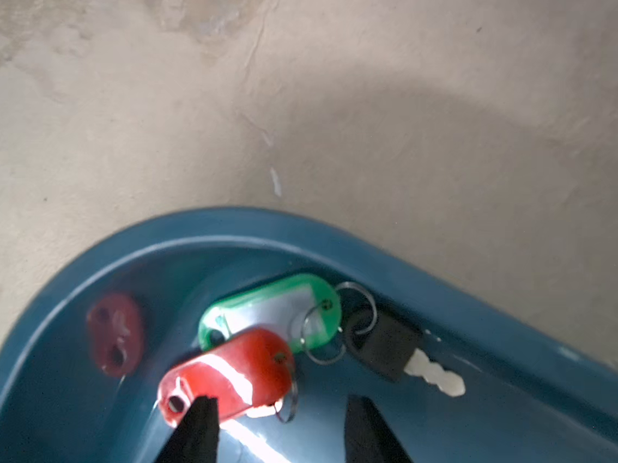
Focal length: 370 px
Question: From the camera's view, does putting your hand on the right side of the green-tagged key near (x=268, y=310) and pushing move the green-tagged key near (x=268, y=310) toward the black-headed key near (x=388, y=343)?
Answer: No

Question: If the photo were rotated 180 degrees, which side of the black-headed key near (x=388, y=343) would the green-tagged key near (x=268, y=310) be on, right or left?
Answer: Right

Question: Ranked by vertical place in the image, with rank 1 nearest the top edge, which of the red-tagged key near (x=228, y=381) or the green-tagged key near (x=268, y=310) has the higher-numbered rank?
Answer: The red-tagged key

